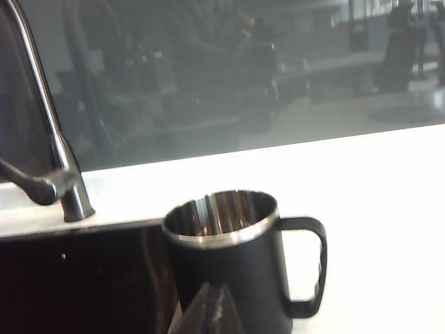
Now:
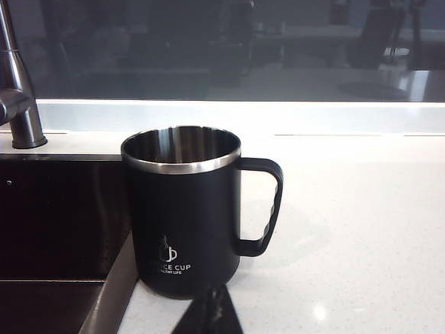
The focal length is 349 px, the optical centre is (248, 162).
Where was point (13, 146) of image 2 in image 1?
[64, 220]
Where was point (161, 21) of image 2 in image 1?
[187, 82]
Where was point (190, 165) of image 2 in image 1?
[231, 236]
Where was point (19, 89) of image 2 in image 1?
[66, 167]
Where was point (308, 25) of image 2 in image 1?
[328, 59]
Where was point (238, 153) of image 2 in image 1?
[277, 215]
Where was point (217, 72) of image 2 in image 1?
[245, 119]
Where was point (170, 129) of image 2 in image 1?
[206, 198]
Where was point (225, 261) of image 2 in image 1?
[278, 326]
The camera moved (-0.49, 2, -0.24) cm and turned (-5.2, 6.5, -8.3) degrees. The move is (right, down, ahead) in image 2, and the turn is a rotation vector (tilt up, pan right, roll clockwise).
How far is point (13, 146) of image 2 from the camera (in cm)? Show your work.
In image 1: (64, 220)
Lens distortion: small
With the camera's turn undone = (64, 220) rotated by (5.2, -6.5, 8.3) degrees = (7, 159)
Disparity in y = 159 - 146 = 13 px
Pixels from centre = 159 - 162 = -3 px
Depth = (focal length · move down - pixels from centre · move ahead) / disparity = (349 · 2 - (-3) · (-0.24)) / 13 = (698 - 0.72) / 13 = 697.28 / 13 = 53.6 cm
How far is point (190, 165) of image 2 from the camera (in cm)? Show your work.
In image 1: (231, 236)
Lens distortion: small
With the camera's turn undone = (231, 236) rotated by (5.2, -6.5, 8.3) degrees = (183, 198)
Disparity in y = 198 - 165 = 33 px
Pixels from centre = 198 - 162 = 36 px
Depth = (focal length · move down - pixels from centre · move ahead) / disparity = (349 · 2 - 36 · (-0.24)) / 33 = (698 - (-8.64)) / 33 = 706.64 / 33 = 21.4 cm
